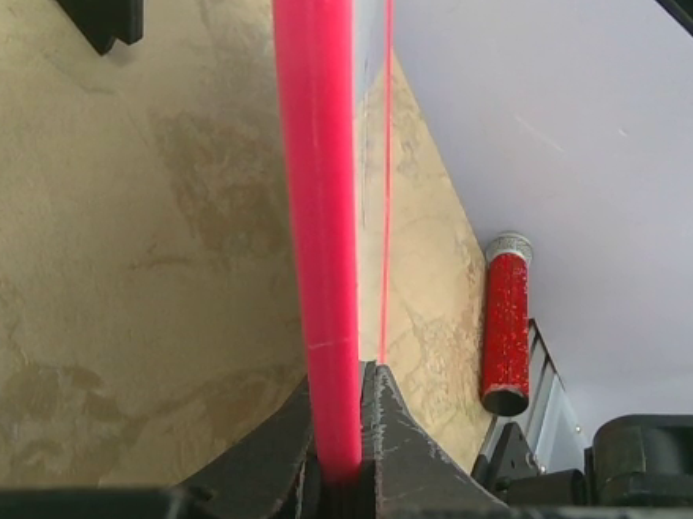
Operator: Tell me the distance from the viewpoint to the surface at <569, 289>. Answer in m.
Robot: 0.667
Operator: Depth of the red cylinder at <509, 324> from the viewer (m)?
Robot: 0.559
Operator: How far away from the viewer does the surface at <513, 436> sit (m)?
Robot: 0.511
Operator: Depth check: which is nearer the camera, the surface at <190, 160> or the surface at <504, 212>?
Robot: surface at <190, 160>
Operator: I need to know which of the surface at <565, 450> and the surface at <636, 464> is farther from the camera.
Robot: surface at <565, 450>
Operator: How far is the surface at <576, 491> from me, looking through this camera (m)?
Robot: 0.407
Operator: If you measured straight from the red cylinder at <509, 324> to the surface at <636, 464> with a ruler, what would you get (m)?
Robot: 0.207
